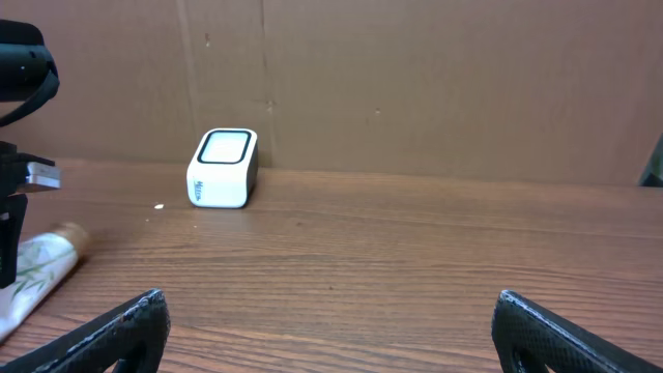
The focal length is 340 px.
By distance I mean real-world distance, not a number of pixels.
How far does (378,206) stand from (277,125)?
24.8 centimetres

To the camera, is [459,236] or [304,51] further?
[304,51]

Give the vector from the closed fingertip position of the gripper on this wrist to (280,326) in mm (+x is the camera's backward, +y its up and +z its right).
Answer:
(-216, -97, -45)

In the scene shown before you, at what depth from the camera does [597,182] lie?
612 mm

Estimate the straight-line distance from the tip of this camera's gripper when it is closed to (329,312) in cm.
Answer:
25.0

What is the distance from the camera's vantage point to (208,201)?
0.503m

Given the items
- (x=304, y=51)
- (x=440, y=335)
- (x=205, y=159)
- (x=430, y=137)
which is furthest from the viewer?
(x=430, y=137)

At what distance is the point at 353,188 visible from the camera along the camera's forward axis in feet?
1.894

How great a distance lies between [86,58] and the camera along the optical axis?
608 mm

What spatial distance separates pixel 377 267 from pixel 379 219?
10.8 centimetres

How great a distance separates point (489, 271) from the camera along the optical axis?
384 millimetres

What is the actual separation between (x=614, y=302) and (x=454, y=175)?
0.325 m

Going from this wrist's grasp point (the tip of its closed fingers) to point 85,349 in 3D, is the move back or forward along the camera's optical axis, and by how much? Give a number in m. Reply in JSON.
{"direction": "back", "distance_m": 0.031}

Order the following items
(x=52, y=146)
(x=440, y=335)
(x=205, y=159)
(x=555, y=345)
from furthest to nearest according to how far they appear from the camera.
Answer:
(x=52, y=146) → (x=205, y=159) → (x=440, y=335) → (x=555, y=345)

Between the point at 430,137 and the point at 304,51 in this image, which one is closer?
the point at 304,51

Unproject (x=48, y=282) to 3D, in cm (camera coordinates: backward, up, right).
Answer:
(-33.1, -9.7, -27.9)

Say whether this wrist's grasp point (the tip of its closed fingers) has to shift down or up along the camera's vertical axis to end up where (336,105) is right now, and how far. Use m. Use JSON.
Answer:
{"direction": "up", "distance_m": 0.177}

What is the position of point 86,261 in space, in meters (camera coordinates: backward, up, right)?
(-0.391, -0.090, -0.284)

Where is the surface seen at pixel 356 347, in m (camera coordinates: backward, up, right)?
(-0.292, -0.142, 0.025)

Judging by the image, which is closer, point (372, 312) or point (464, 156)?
point (372, 312)

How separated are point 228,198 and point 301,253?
15.9 centimetres

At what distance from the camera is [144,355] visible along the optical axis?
8.4 centimetres

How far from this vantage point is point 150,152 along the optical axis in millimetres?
677

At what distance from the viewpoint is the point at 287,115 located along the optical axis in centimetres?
61.7

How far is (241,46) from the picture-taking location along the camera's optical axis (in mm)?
571

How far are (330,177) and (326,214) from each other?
13.4 centimetres

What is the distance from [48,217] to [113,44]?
1.042ft
